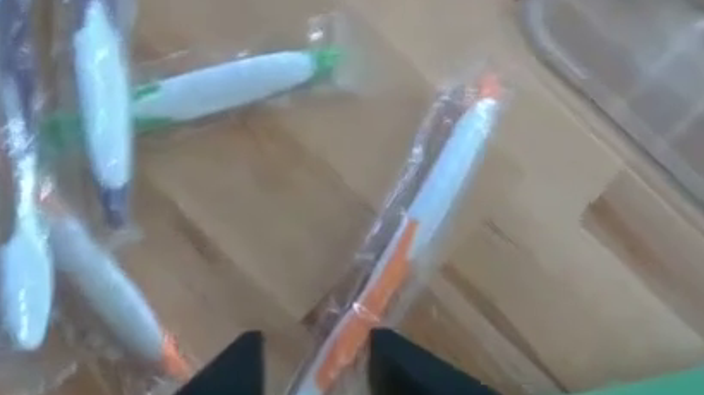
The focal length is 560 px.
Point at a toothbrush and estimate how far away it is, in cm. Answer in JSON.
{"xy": [98, 42], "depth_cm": 16.9}
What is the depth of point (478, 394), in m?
0.08
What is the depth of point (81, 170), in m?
0.17
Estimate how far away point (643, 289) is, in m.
0.18
